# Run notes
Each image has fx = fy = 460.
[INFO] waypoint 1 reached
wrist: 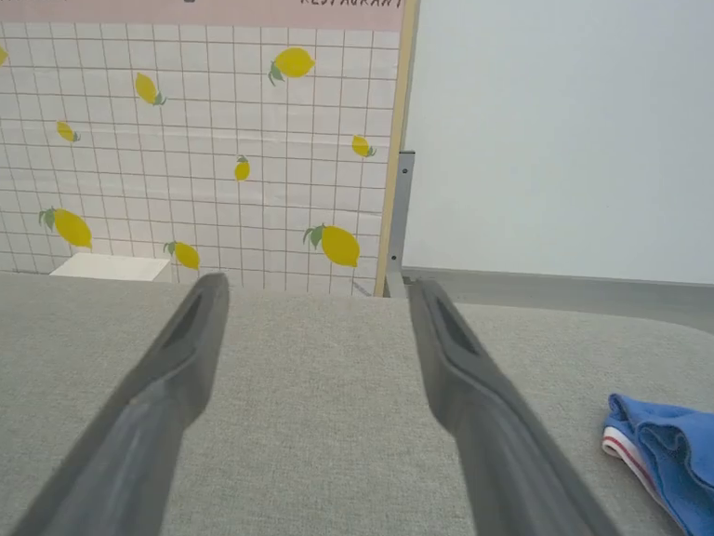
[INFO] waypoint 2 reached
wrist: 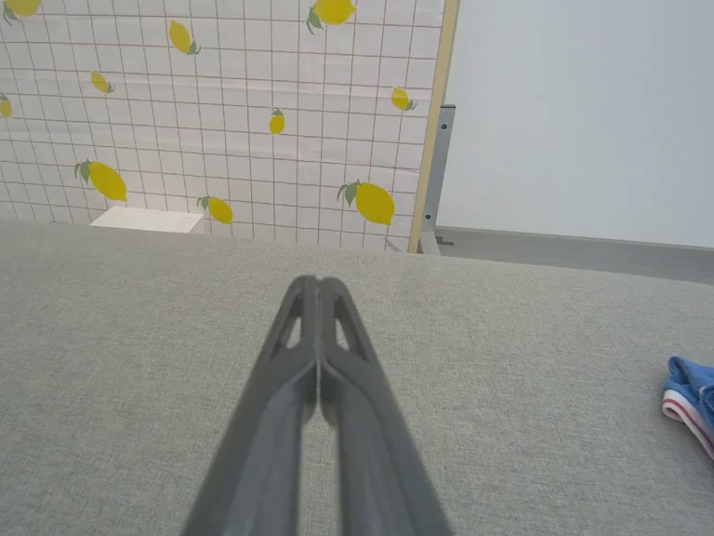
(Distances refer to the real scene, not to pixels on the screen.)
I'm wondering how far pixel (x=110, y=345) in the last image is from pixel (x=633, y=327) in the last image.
14.9 inches
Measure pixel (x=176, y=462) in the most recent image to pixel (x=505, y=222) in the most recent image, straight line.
37.1 inches
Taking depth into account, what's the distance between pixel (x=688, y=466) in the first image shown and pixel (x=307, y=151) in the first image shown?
26.6 inches
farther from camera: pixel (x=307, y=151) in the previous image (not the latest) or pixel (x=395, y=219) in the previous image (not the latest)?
pixel (x=395, y=219) in the previous image (not the latest)
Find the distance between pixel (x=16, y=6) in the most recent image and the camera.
27.5 inches
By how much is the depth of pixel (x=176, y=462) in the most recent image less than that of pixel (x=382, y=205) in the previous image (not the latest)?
24.1 inches
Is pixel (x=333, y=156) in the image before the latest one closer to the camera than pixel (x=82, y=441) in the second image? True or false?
false
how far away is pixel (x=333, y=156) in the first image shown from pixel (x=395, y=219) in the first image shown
9.7 inches
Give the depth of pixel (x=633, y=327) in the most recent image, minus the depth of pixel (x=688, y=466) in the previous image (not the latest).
5.0 inches
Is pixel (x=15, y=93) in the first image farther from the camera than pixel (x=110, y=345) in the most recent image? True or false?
true
